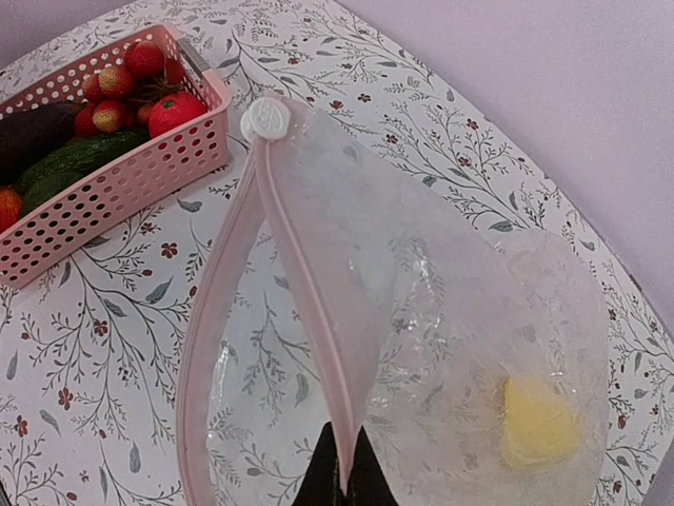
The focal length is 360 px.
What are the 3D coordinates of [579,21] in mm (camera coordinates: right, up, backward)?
(268, 254, -278)

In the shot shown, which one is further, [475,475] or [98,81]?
[98,81]

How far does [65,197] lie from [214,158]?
148 millimetres

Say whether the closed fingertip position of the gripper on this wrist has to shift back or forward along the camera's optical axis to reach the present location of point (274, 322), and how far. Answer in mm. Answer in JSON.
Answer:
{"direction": "forward", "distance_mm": 196}

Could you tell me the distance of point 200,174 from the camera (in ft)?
1.090

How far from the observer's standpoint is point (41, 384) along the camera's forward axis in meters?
0.229

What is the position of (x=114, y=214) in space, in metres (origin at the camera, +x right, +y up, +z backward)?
(-0.209, 0.033, -0.288)

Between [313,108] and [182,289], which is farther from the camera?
[313,108]

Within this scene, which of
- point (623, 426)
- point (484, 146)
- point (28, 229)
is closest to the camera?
point (28, 229)

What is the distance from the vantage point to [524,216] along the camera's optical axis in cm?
37.5

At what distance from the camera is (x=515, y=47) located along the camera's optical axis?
0.364 m

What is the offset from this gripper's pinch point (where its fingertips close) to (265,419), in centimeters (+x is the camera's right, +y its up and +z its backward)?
(-5.8, -7.8, -16.0)

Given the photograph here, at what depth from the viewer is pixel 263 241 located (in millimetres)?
319

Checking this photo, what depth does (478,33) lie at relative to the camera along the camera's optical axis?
0.392 meters

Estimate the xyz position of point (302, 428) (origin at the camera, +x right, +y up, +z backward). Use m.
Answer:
(-0.028, -0.138, -0.254)

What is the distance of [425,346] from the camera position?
0.957 feet

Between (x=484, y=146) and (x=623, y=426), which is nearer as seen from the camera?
(x=623, y=426)

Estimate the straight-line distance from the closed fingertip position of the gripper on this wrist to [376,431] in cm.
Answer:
19.1

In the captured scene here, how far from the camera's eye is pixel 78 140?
0.303m

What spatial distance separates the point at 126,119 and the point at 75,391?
270 millimetres

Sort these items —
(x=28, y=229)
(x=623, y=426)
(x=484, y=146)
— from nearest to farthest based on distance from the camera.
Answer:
(x=28, y=229)
(x=623, y=426)
(x=484, y=146)

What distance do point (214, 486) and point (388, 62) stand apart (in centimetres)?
54.0

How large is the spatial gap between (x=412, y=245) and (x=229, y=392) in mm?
209

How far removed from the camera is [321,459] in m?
0.072

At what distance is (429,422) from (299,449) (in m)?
0.107

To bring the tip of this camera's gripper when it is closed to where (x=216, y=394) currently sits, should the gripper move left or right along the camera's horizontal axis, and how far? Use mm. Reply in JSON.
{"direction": "left", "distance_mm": 97}

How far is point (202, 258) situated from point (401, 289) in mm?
179
